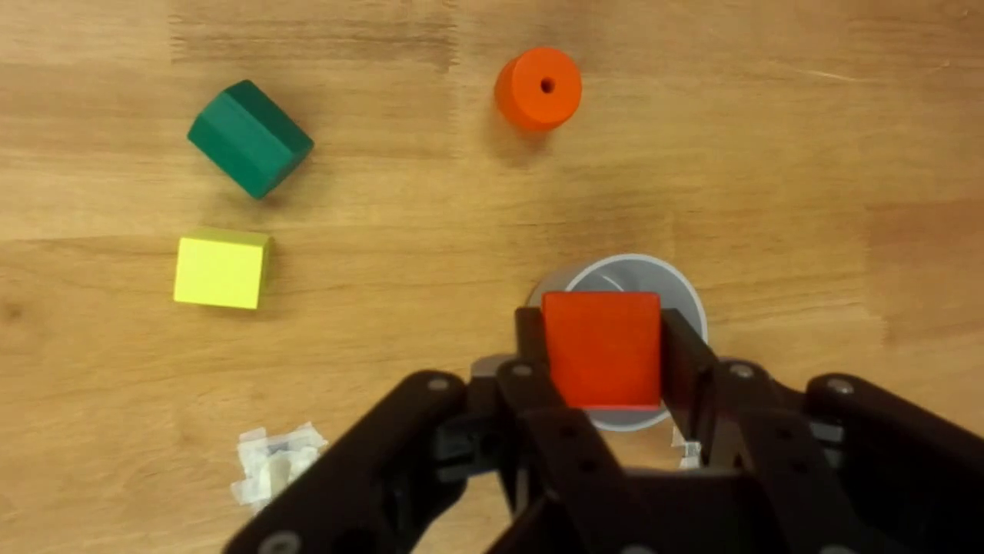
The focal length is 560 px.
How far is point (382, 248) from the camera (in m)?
0.296
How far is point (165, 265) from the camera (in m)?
0.270
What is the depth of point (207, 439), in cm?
28.1
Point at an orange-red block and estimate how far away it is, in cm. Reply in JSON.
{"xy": [600, 324], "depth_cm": 15.9}
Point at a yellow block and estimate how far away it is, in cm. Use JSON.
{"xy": [220, 255], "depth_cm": 24.8}
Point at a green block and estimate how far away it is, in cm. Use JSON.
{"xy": [244, 131], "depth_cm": 23.9}
